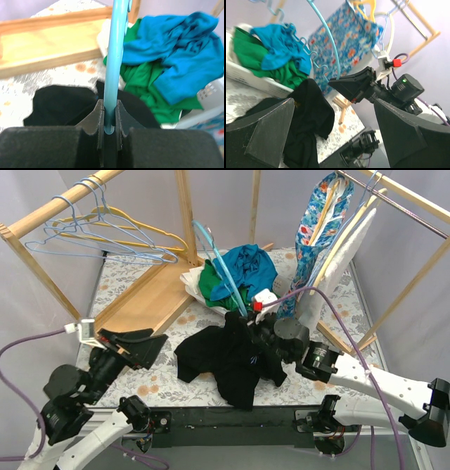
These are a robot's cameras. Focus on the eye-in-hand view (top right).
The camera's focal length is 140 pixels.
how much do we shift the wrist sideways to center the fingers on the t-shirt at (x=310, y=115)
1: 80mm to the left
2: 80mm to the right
1
